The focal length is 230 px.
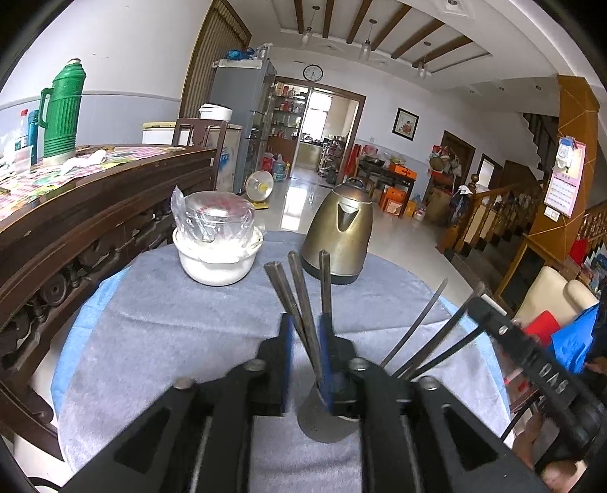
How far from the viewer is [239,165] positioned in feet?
8.359

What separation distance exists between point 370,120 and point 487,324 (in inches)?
189.73

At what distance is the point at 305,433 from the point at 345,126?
16.319 ft

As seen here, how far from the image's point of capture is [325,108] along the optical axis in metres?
3.981

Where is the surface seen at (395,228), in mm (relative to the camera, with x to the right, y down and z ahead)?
(1411, -491, 3335)

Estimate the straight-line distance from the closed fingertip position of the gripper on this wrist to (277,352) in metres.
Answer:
0.044

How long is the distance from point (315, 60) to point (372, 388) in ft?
16.398

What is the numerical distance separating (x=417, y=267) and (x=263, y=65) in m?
2.930

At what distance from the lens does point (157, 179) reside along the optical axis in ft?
1.573

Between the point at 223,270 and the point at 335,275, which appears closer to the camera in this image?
the point at 223,270

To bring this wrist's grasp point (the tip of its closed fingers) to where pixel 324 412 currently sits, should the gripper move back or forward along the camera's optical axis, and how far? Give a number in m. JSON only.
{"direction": "forward", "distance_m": 0.060}

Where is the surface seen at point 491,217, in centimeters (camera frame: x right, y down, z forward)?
(272.4, -62.2, 252.5)

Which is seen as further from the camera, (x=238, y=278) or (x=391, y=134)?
(x=391, y=134)

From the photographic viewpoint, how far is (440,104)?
3.473 metres

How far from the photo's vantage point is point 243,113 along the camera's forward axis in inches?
90.32

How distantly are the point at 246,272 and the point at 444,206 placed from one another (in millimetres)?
4842

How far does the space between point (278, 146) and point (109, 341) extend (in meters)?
4.519

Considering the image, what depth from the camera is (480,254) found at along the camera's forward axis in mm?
2518

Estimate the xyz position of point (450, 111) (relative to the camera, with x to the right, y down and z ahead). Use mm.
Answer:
(3182, -3211, 3509)

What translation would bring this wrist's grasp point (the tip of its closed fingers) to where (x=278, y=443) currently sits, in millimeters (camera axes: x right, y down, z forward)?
(-29, 185, 85)

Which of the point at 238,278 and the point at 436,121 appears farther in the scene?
the point at 436,121

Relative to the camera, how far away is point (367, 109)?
374.9cm

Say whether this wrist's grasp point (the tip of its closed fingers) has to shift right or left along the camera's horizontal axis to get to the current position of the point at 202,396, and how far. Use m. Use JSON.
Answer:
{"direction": "left", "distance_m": 0.033}

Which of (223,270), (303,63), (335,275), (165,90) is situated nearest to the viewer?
(223,270)

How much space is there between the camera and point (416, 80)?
3142 millimetres

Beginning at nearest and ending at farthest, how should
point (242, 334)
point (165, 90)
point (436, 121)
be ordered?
point (242, 334) < point (165, 90) < point (436, 121)

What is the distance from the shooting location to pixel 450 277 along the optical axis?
2.327 meters
